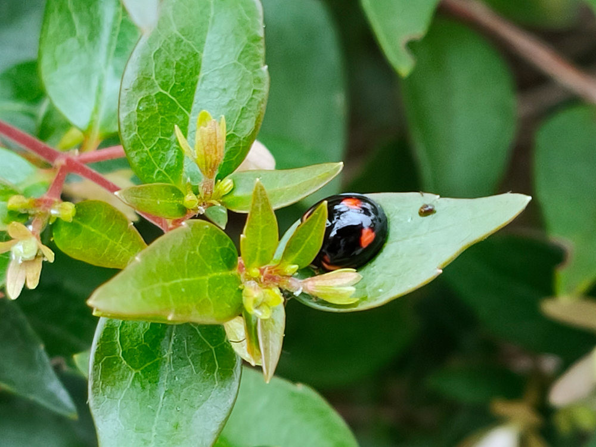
The distance between the lens and the green leaf seen at 423,242 is 60 millimeters.
